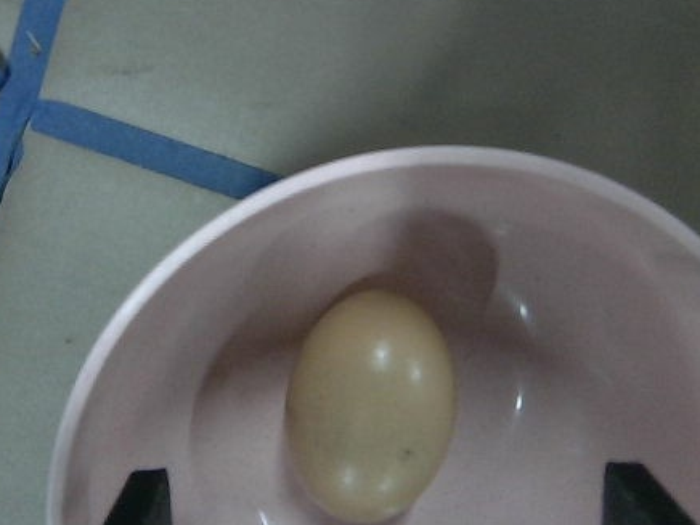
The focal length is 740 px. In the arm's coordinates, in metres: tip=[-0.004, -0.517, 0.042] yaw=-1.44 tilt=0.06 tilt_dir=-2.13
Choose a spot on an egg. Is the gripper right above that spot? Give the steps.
Egg: pixel (371, 403)
Where the gripper would land: (375, 465)
Offset right in the image ~ -0.001 m
Offset up in the image ~ 0.014 m
Image right, in the arm's axes = (cos(yaw), sin(yaw)) = (cos(-1.44), sin(-1.44)) = (0.130, -0.991)
Image up, in the arm's axes = (-sin(yaw), cos(yaw)) = (0.991, 0.130)
Move = offset right * image right + offset up * image up = -0.001 * (0.130, -0.991) + 0.014 * (0.991, 0.130) = (0.014, 0.003) m
Target = tip + move = (-0.004, -0.517) + (0.014, 0.003) = (0.010, -0.514) m
Distance to move = sqrt(0.014**2 + 0.003**2) = 0.014 m
Lined up (within 0.02 m)? 0.014 < 0.02, so yes
